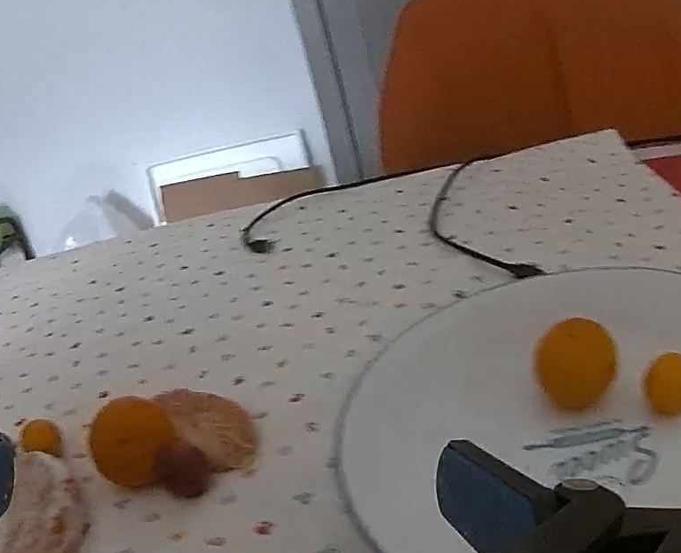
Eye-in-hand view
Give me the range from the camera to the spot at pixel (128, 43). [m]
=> 1.737 metres
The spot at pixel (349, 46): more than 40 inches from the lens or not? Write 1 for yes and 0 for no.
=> 1
